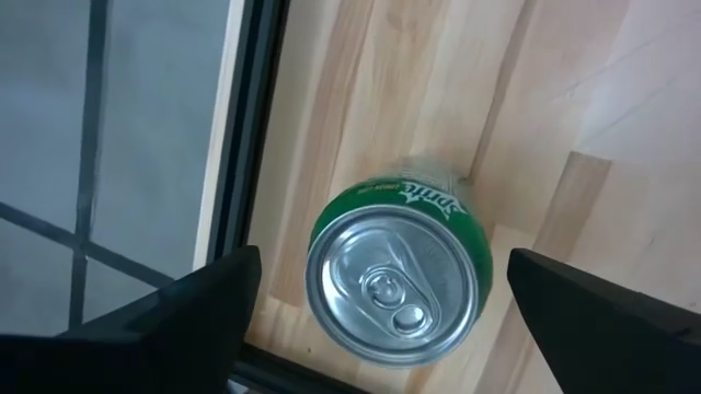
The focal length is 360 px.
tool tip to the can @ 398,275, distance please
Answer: roughly 6 millimeters
